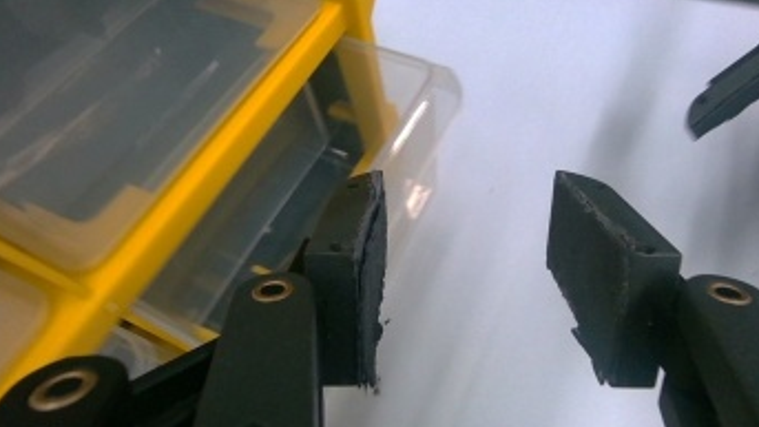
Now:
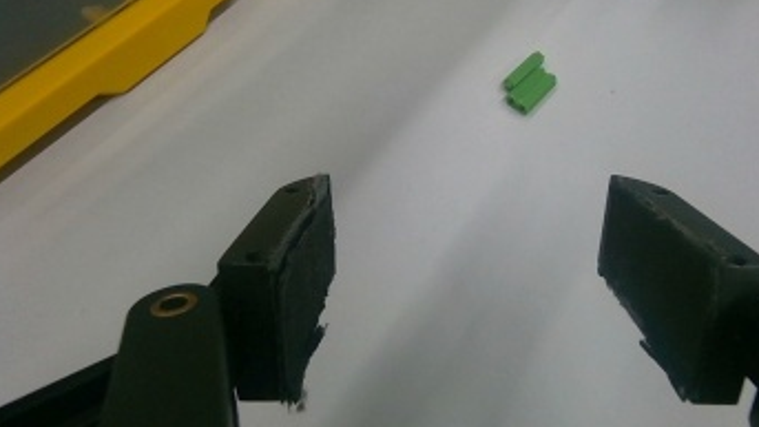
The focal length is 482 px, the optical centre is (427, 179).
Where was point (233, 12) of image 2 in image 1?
out of view
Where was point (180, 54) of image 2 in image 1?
out of view
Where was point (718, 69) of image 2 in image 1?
out of view
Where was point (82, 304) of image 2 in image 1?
out of view
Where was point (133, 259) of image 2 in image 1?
out of view
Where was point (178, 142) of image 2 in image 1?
out of view
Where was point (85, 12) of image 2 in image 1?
out of view
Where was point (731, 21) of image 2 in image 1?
out of view
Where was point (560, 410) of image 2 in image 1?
out of view
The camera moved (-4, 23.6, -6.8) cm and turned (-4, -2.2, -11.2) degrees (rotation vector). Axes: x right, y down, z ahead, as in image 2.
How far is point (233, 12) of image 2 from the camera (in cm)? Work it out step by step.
In image 1: out of view, so can't triangulate
Depth by eye ~ 25.0 cm
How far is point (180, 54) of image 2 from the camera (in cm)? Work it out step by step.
In image 1: out of view, so can't triangulate
Depth by eye ~ 23.6 cm
